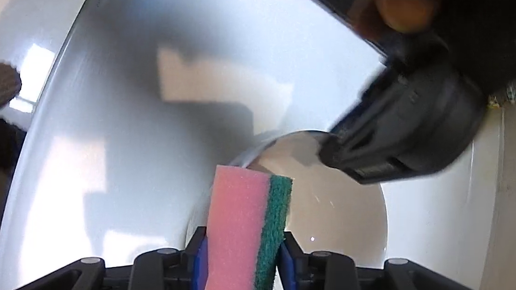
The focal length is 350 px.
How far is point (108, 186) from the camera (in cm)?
20.6
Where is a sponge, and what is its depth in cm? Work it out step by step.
Position in the image: (245, 244)
Opposite edges: (206, 241), (277, 253)
Span in pixels = sqrt((277 - 206)^2 + (253 - 241)^2) = 72 px
True span ≈ 2.6 cm
Distance = focal length * true span / span in pixels = 350 * 2.6 / 72 = 12.6 cm
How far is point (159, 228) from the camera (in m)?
0.22
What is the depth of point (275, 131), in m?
0.27
